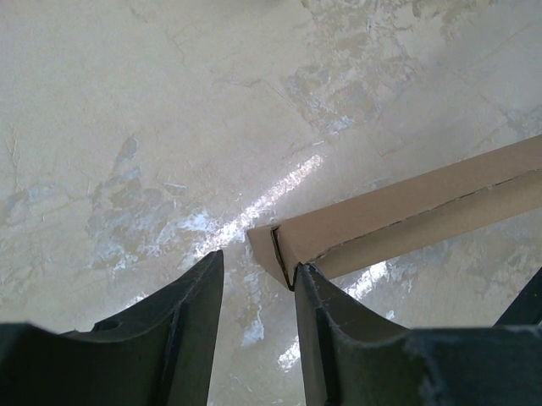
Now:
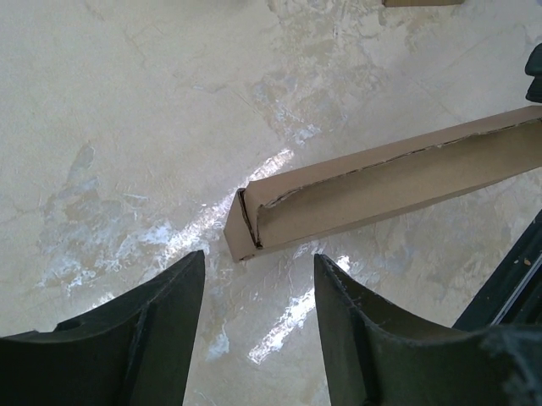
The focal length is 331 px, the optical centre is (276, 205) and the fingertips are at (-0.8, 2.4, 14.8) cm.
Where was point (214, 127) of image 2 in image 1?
[250, 119]
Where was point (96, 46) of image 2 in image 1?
[140, 46]
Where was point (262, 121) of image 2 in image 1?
[296, 113]
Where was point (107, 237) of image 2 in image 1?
[149, 223]
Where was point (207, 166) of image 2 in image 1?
[243, 156]
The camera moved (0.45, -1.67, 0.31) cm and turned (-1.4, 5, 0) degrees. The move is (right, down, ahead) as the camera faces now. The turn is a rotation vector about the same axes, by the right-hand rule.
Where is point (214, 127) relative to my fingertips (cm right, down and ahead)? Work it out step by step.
Match in image 1: (250, 119)
Lens distortion: small
Without the rotation = (250, 119) rotated by (1.4, -5, 0) degrees = (220, 109)
Shift in y = 109 - 127 = -18 px
Pixels from centre = 109 - 205 = -96 px
Depth = (focal length * move down - pixels from centre * move ahead) / shift = (331 * (-1.67) - (-96) * 0.31) / (-18) = (-552.77 - (-29.76)) / (-18) = -523.01 / (-18) = 29.1 cm
Right of the camera = (x - centre x) * depth / focal length = (214 - 276) * 29.1 / 331 = -5.5 cm
Down from the camera = (y - centre y) * depth / focal length = (127 - 205) * 29.1 / 331 = -6.9 cm
Offset = (right, down, depth) - fingertips = (-5.5, -6.9, 29.1) - (-0.8, 2.4, 14.8) = (-4.7, -9.3, 14.3) cm
If I closed now, would that point be between the fingertips? no
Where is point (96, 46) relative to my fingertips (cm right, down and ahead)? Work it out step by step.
Match in image 1: (140, 46)
Lens distortion: small
Without the rotation = (140, 46) rotated by (1.4, -5, 0) degrees = (103, 29)
Shift in y = 29 - 46 = -17 px
Pixels from centre = 29 - 205 = -176 px
Depth = (focal length * move down - pixels from centre * move ahead) / shift = (331 * (-1.67) - (-176) * 0.31) / (-17) = (-552.77 - (-54.56)) / (-17) = -498.21 / (-17) = 29.3 cm
Right of the camera ~ -16.2 cm
Down from the camera ~ -14.3 cm
Offset = (right, down, depth) - fingertips = (-16.2, -14.3, 29.3) - (-0.8, 2.4, 14.8) = (-15.4, -16.7, 14.5) cm
If I closed now, would that point be between the fingertips? no
